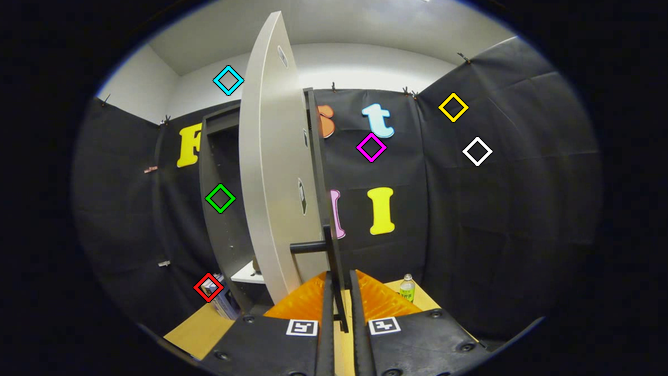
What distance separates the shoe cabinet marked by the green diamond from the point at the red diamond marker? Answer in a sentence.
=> The shoe cabinet marked by the green diamond and the point at the red diamond marker are 41.6cm apart.
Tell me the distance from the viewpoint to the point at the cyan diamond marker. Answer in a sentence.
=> The point at the cyan diamond marker appears at a camera distance of 88.0cm.
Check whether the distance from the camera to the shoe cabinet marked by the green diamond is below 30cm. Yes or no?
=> No.
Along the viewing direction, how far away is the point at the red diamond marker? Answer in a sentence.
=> Measured from the camera, the point at the red diamond marker is 47.9cm away.
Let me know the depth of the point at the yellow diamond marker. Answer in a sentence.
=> The point at the yellow diamond marker sits 71.3cm from the camera.
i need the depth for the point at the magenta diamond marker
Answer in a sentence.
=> The photo places the point at the magenta diamond marker at a depth of 94.8cm.
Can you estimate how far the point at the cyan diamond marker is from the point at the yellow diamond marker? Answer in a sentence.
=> From the point at the yellow diamond marker to the point at the cyan diamond marker it is 138.6cm.
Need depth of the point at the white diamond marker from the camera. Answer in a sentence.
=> The point at the white diamond marker is at a depth of 62.7cm.
